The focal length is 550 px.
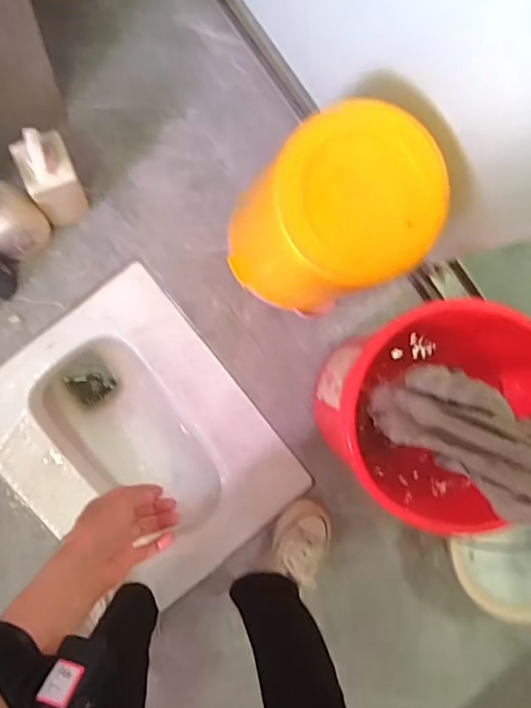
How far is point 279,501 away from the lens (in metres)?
1.031

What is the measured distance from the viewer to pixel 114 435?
1.088 metres

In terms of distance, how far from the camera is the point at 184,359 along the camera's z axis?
39.10 inches

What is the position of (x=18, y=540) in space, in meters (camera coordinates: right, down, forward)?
(-0.438, 0.331, 0.915)

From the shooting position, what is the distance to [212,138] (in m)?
1.002

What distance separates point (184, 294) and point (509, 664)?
986mm

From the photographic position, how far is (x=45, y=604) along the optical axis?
1.176 feet

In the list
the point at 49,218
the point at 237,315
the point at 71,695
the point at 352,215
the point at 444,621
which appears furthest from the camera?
the point at 444,621

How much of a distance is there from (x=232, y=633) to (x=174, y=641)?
0.113 m

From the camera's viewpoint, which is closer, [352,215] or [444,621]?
[352,215]

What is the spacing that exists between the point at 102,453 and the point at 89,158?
1.833ft

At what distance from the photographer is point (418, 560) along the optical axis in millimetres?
1100

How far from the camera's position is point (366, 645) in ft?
3.547

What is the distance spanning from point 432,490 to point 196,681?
0.580m

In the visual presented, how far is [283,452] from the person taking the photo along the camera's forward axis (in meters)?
1.017

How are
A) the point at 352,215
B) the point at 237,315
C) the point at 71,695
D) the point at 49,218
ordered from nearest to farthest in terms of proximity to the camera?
1. the point at 71,695
2. the point at 352,215
3. the point at 49,218
4. the point at 237,315

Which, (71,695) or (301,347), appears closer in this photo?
(71,695)

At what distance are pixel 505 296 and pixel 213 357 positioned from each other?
64.2 cm

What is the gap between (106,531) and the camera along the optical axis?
0.410m

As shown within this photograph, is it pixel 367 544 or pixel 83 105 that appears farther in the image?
pixel 367 544

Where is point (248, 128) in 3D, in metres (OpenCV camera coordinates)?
(-0.035, -0.402, 1.021)

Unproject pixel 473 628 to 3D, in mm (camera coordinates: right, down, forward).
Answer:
(409, 549, 1111)

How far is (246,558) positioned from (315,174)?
704 millimetres
